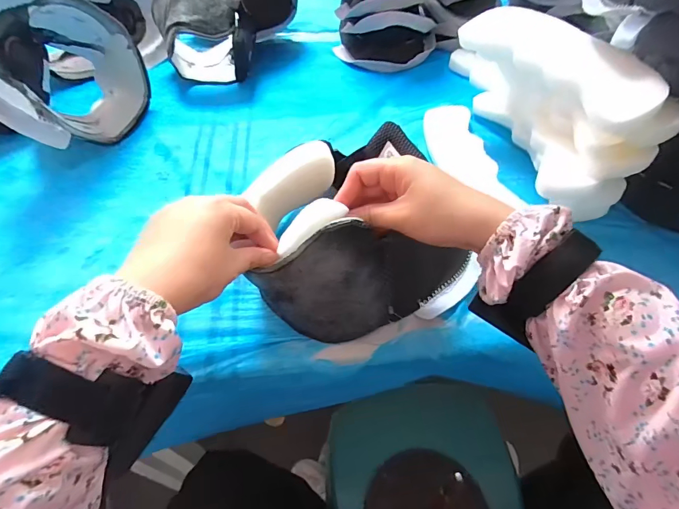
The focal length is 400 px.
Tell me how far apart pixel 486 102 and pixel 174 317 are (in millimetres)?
542

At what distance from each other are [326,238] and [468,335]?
0.187 meters

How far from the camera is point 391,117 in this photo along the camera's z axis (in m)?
0.613

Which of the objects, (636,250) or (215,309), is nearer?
(215,309)

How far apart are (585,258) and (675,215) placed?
290mm

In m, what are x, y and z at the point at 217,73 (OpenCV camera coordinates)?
(-0.218, -0.324, 0.707)

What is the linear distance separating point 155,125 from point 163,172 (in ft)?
0.383

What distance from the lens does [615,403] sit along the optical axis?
24.3 centimetres

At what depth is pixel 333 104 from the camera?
64.0cm

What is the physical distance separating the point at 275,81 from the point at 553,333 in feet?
2.036

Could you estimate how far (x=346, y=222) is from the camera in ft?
1.043

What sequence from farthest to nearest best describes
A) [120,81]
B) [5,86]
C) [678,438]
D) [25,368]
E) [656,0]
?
[120,81]
[5,86]
[656,0]
[678,438]
[25,368]

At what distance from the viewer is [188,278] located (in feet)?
0.797

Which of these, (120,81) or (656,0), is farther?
(120,81)

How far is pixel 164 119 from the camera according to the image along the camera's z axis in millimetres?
628

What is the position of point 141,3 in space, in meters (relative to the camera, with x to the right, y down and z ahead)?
(-0.381, -0.484, 0.763)

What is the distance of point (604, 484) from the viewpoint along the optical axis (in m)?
0.259

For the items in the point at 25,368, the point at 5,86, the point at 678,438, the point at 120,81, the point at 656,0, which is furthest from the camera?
the point at 120,81

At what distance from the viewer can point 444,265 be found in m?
0.407

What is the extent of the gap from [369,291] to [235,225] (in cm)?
15.4

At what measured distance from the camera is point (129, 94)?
628 mm

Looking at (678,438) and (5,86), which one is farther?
(5,86)

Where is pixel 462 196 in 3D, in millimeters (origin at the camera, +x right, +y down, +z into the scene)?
(89, -42, 286)
